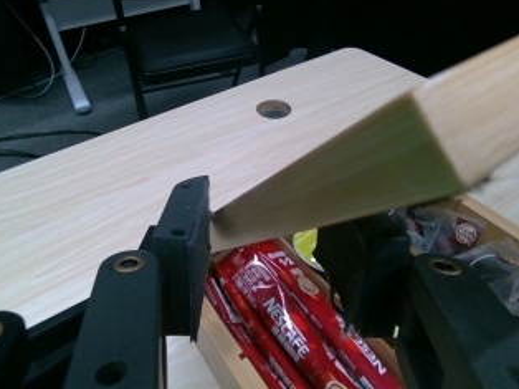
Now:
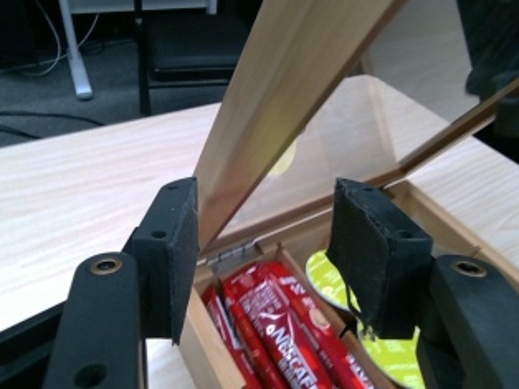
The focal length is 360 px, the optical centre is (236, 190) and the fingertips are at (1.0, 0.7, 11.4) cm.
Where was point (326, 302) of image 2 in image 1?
[314, 269]
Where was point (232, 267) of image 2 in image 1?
[225, 250]
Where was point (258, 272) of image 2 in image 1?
[249, 251]
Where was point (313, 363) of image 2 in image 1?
[303, 325]
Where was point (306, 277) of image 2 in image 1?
[294, 249]
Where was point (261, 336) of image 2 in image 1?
[255, 308]
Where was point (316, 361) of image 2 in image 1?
[306, 324]
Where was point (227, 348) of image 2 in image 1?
[225, 323]
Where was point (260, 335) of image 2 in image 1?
[253, 306]
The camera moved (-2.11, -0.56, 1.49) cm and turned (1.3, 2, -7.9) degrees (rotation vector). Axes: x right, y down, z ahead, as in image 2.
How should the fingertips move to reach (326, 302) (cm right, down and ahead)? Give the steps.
In image 1: (314, 269)
Lens distortion: small
Without the rotation = (314, 269) rotated by (-1.3, -2, 7.9) degrees = (289, 286)
Disparity in x = 289 - 326 = -37 px
Pixels from centre = 289 - 236 = 53 px
Depth = (focal length * move right - pixels from centre * move ahead) / disparity = (360 * (-2.11) - 53 * 1.49) / (-37) = (-759.6 - 78.97) / (-37) = -838.57 / (-37) = 22.7 cm
Right of the camera = (x - centre x) * depth / focal length = (326 - 236) * 22.7 / 360 = 5.7 cm
Down from the camera = (y - centre y) * depth / focal length = (302 - 190) * 22.7 / 360 = 7.1 cm
Offset = (right, down, depth) - fingertips = (5.7, 7.1, 22.7) - (1.0, 0.7, 11.4) = (4.7, 6.4, 11.3) cm
Between the fingers? no
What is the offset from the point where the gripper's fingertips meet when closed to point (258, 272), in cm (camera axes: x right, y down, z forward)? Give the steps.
In image 1: (249, 251)
Lens distortion: small
Without the rotation = (249, 251) rotated by (-1.3, -2, 7.9) degrees = (227, 260)
Disparity in x = 227 - 258 = -31 px
Pixels from centre = 227 - 236 = -9 px
Depth = (focal length * move right - pixels from centre * move ahead) / disparity = (360 * (-2.11) - (-9) * 1.49) / (-31) = (-759.6 - (-13.41)) / (-31) = -746.19 / (-31) = 24.1 cm
Right of the camera = (x - centre x) * depth / focal length = (258 - 236) * 24.1 / 360 = 1.5 cm
Down from the camera = (y - centre y) * depth / focal length = (272 - 190) * 24.1 / 360 = 5.5 cm
Offset = (right, down, depth) - fingertips = (1.5, 5.5, 24.1) - (1.0, 0.7, 11.4) = (0.5, 4.8, 12.7) cm
Between the fingers? no
